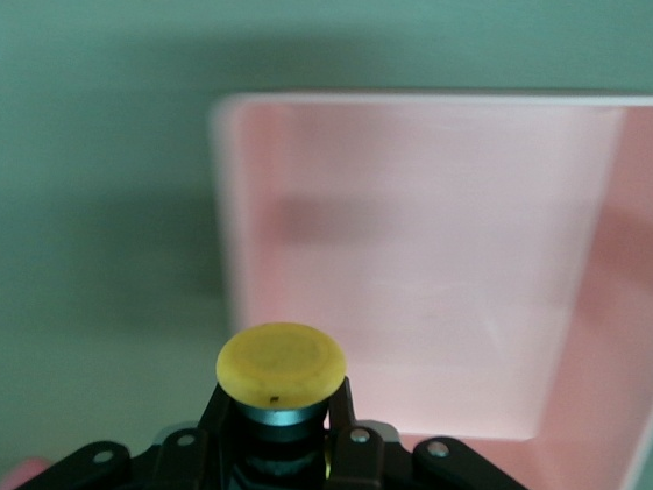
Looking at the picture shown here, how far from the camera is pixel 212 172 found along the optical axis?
324 mm

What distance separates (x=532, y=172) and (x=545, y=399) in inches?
8.09

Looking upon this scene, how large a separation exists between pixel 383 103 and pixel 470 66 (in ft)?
0.19

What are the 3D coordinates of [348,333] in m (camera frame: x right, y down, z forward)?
(0.018, 0.073, 0.376)

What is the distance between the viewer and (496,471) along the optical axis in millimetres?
102

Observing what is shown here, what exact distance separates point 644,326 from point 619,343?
27mm

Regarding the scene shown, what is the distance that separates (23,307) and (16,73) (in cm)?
20.3

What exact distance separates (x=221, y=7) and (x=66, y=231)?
0.699 feet

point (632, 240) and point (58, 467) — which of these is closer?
point (58, 467)

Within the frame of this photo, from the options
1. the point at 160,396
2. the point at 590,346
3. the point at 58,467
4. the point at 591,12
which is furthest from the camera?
the point at 160,396

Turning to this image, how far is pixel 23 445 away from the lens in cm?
47.0

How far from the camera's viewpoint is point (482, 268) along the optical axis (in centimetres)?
34.0

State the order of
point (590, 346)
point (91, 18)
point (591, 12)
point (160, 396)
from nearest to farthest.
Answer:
point (591, 12)
point (91, 18)
point (590, 346)
point (160, 396)

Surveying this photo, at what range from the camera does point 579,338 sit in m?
0.34

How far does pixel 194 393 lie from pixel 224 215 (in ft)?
0.61

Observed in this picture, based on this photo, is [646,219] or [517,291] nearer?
[646,219]

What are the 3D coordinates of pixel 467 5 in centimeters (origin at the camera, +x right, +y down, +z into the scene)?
(8.4, -14.3, 26.6)

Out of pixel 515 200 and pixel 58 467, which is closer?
pixel 58 467

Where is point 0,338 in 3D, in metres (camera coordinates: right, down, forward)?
(-0.302, 0.086, 0.407)

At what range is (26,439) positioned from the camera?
466 millimetres

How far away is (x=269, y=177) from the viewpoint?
306mm

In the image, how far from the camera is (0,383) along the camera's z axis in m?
0.43

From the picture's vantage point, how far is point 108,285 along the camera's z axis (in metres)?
0.37
